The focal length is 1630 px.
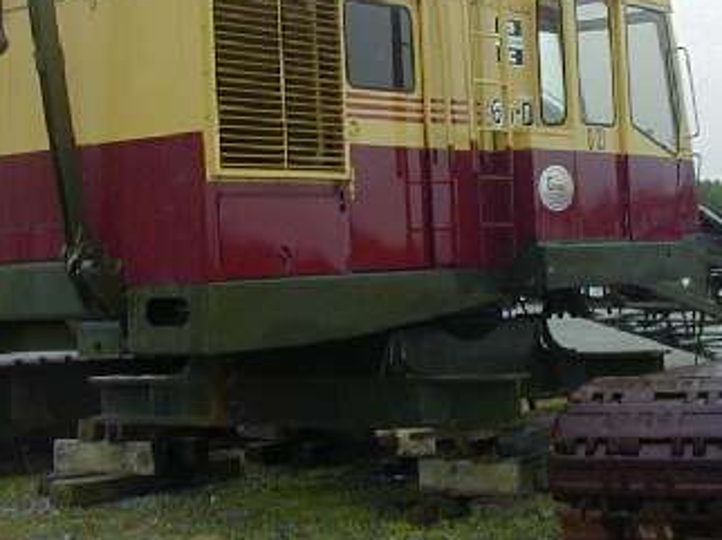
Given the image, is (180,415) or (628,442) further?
(180,415)

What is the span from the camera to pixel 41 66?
27.1ft

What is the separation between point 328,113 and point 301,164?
0.40 metres

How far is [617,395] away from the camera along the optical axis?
829cm

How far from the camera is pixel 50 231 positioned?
897 centimetres

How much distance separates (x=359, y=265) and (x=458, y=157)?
1089 mm

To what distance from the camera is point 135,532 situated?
9.66 m

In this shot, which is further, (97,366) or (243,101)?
(97,366)

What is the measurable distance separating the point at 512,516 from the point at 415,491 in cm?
107

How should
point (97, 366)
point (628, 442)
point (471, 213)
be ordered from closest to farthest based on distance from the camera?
point (628, 442) → point (471, 213) → point (97, 366)

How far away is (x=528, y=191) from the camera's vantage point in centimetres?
969

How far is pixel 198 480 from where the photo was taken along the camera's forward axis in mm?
11228

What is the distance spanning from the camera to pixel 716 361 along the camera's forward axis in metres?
9.19

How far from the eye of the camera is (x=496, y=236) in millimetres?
9710

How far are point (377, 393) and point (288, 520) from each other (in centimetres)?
98

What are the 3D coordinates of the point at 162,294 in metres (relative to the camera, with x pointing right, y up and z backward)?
(-1.00, -0.12, -8.22)

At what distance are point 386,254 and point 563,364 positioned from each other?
1.90 meters

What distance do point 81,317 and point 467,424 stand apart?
7.60 ft

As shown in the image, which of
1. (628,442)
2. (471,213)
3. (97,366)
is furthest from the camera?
(97,366)

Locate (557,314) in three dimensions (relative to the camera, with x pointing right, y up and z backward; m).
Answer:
(1.23, -0.28, -10.20)

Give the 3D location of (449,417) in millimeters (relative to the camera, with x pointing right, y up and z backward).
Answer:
(512, -853, -9434)

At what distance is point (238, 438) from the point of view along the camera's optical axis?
11334 millimetres

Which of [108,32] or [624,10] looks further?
[624,10]
